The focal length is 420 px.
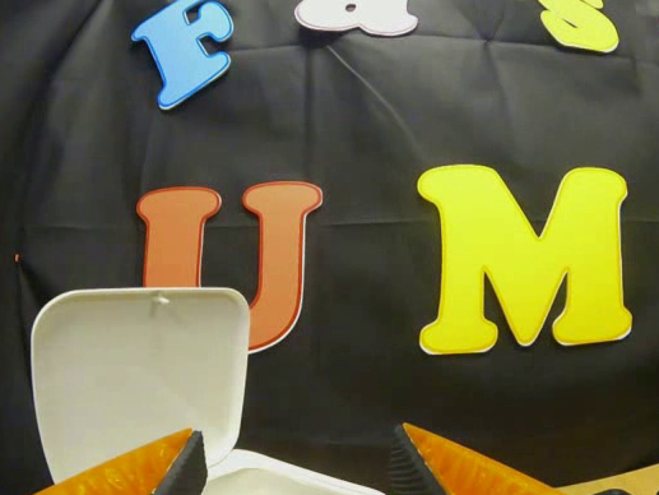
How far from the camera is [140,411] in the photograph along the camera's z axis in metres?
0.268

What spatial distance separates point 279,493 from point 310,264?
0.362 metres

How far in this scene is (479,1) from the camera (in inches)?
25.28

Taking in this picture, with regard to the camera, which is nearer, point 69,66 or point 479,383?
point 479,383

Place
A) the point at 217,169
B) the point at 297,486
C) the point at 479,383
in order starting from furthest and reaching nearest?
the point at 217,169, the point at 479,383, the point at 297,486

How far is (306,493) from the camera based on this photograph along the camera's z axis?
12.53 inches

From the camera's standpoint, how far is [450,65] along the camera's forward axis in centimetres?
62.6

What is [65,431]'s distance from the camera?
0.205 metres

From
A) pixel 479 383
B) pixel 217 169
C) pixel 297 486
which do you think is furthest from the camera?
pixel 217 169

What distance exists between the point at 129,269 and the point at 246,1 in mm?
672

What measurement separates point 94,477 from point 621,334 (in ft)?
2.220

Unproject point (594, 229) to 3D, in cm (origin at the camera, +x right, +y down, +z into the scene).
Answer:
(41.2, -3.7, 53.6)

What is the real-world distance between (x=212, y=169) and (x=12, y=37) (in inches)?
24.42

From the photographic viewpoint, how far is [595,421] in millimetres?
500

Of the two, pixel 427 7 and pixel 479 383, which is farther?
pixel 427 7

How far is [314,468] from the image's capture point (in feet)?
1.775

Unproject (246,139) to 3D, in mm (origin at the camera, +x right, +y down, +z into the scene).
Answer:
(-139, -209, 660)

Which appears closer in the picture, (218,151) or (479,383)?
(479,383)

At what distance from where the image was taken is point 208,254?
61.2 cm

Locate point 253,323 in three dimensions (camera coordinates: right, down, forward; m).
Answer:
(-0.112, 0.126, 0.579)

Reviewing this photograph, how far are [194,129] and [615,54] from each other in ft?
2.799

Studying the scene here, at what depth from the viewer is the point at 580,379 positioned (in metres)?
0.509

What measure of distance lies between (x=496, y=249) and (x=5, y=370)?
0.859 meters
